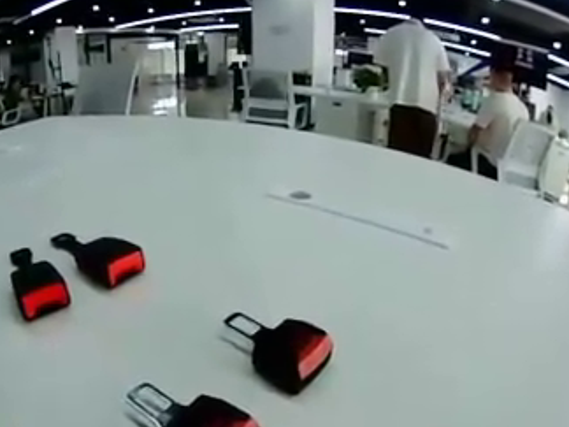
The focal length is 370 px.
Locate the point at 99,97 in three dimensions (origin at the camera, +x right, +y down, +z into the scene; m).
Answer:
(-0.860, -0.606, 1.600)

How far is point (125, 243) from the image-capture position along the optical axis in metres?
0.356

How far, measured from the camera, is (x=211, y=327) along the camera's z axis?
0.974 ft

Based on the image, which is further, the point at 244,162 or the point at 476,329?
the point at 244,162

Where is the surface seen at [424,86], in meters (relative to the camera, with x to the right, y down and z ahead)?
(1.077, -0.956, 2.532)

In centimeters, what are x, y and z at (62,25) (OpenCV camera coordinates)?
(-380.9, -381.5, 547.5)

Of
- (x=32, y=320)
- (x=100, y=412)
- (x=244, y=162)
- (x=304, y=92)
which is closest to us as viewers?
(x=100, y=412)

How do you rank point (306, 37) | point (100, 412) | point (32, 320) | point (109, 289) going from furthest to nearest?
1. point (306, 37)
2. point (109, 289)
3. point (32, 320)
4. point (100, 412)

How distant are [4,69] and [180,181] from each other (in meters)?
7.003

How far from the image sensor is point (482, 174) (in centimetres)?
248.1

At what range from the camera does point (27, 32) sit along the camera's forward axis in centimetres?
520.8

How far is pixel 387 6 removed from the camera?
5.582 metres

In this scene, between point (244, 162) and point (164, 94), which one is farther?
point (164, 94)

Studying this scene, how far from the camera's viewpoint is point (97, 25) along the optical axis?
5.856m

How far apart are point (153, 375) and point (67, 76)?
6.963m

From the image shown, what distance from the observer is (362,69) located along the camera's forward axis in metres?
3.335

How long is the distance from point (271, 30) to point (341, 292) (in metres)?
5.419

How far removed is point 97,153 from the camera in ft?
2.756

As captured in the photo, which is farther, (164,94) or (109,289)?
(164,94)

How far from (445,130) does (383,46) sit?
31.49 inches

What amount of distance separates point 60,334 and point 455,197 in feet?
2.472

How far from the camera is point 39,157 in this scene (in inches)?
32.28

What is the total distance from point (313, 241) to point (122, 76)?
152.0 centimetres
